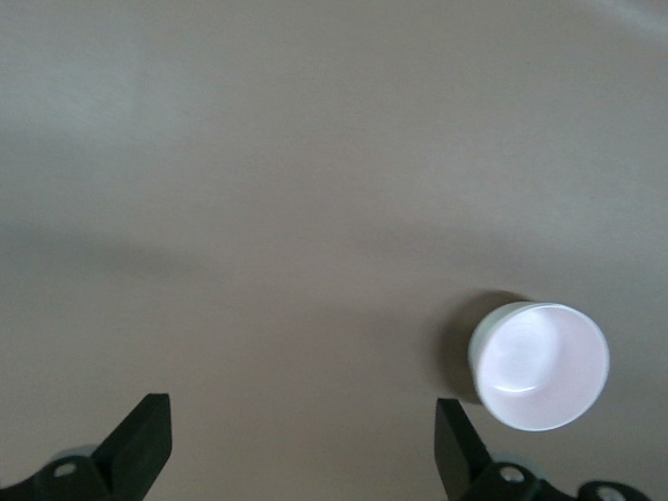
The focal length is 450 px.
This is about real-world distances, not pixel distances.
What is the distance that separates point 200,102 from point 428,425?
37.3 centimetres

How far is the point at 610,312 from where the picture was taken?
1.454 ft

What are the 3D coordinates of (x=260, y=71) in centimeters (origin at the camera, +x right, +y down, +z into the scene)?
(-6.3, -15.3, 38.4)

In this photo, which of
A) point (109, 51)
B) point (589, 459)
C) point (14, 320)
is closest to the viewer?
point (109, 51)

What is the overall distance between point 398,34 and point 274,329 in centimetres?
28.6

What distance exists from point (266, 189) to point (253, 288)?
0.091m

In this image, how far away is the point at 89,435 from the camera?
426 mm

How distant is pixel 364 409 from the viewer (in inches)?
17.37

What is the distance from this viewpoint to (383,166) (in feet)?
1.328

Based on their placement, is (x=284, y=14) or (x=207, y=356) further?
(x=207, y=356)

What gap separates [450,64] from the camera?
394 millimetres

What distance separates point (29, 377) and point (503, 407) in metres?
0.439

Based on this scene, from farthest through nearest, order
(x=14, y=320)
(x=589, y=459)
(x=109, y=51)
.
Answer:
(x=589, y=459) → (x=14, y=320) → (x=109, y=51)

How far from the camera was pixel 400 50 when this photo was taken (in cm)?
39.0

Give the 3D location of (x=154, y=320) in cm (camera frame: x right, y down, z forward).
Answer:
(-16.6, 6.5, 41.3)

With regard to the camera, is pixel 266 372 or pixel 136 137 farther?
pixel 266 372

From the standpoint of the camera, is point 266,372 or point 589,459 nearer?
point 266,372

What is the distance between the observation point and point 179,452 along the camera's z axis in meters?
0.435

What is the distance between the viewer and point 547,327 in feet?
1.391

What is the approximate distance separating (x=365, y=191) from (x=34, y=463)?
0.409 m

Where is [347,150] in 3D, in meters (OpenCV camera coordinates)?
(0.012, -0.089, 0.400)

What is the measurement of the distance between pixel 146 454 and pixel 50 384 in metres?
0.360

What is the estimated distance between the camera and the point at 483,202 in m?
0.416
